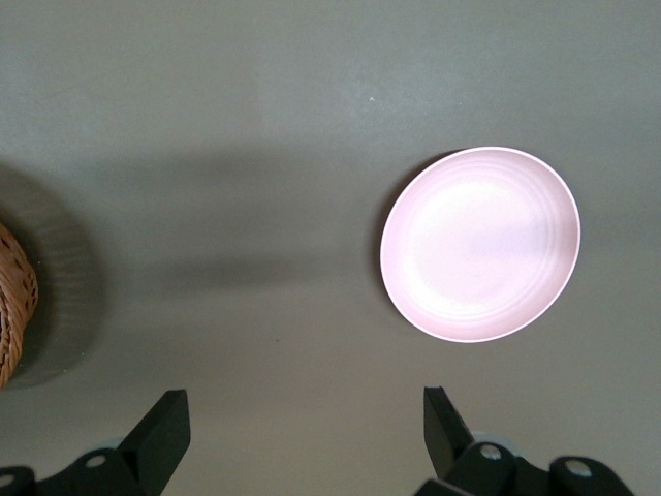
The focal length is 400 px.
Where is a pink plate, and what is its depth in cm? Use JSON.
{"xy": [480, 242], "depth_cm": 40.6}
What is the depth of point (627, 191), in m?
0.403
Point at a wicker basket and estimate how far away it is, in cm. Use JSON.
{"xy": [19, 293], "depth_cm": 34.7}
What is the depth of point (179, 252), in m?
0.398
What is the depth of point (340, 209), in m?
0.394
